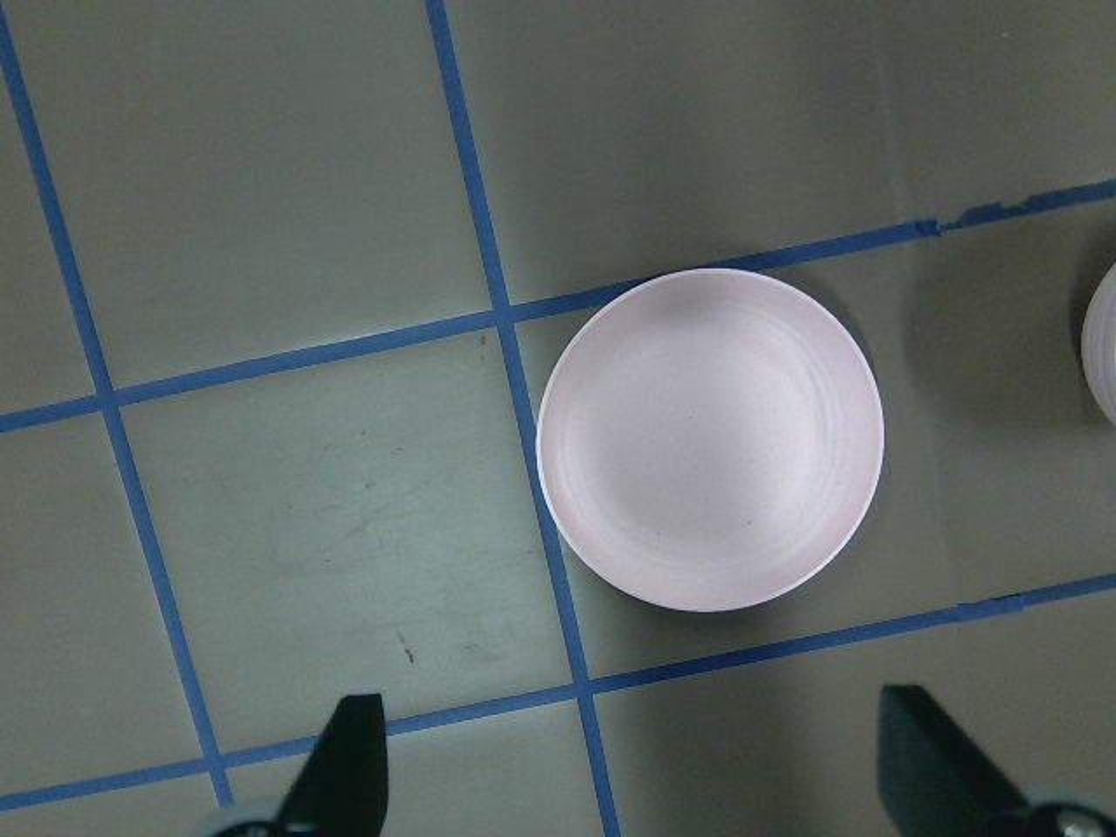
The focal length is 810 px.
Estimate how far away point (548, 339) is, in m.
0.480
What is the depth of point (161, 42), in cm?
45.0
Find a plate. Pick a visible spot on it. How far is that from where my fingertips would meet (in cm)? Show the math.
Where the fingertips would meet: at (625, 710), depth ≈ 16.0 cm
Plate: at (710, 462), depth ≈ 48.9 cm
Forward = object depth − fingertip depth = 48.9 − 16.0 = 32.9 cm
Right of the fingertips ≈ 7.6 cm
Down from the fingertips ≈ -3.0 cm
Total distance = √(forward² + right² + down²) = √(32.9² + 7.6² + (-3.0)²) = 33.9 cm
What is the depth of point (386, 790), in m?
0.151
